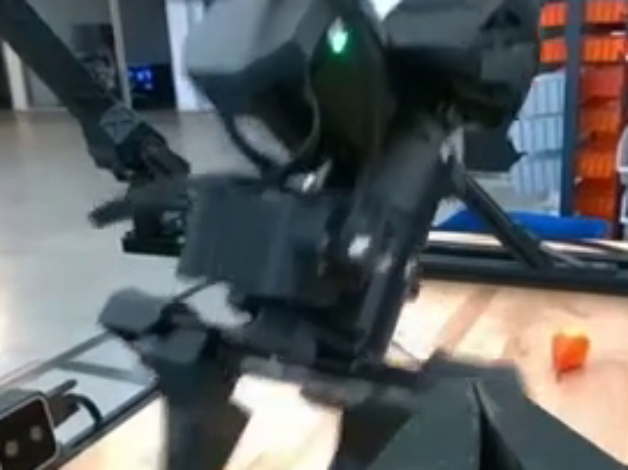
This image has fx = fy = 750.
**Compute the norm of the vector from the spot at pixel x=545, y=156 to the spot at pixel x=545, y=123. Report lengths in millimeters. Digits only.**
123

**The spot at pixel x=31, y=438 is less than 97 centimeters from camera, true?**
Yes.

